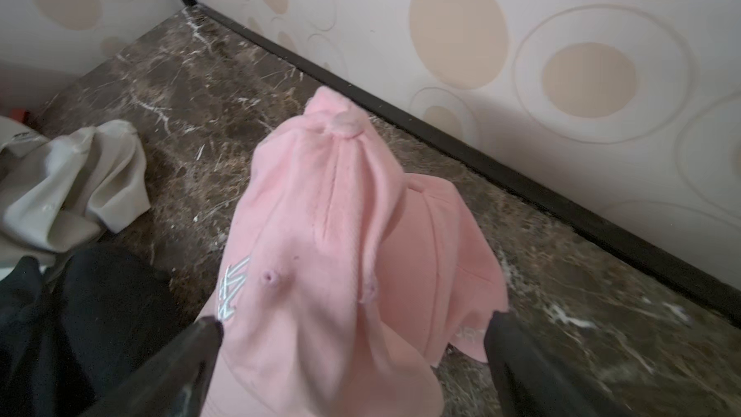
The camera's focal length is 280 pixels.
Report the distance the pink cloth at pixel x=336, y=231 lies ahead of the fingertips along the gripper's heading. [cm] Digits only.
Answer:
2.4
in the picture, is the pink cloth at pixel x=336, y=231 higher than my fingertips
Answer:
yes
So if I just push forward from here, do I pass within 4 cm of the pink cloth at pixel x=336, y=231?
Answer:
yes
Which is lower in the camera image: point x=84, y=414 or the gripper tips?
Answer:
point x=84, y=414
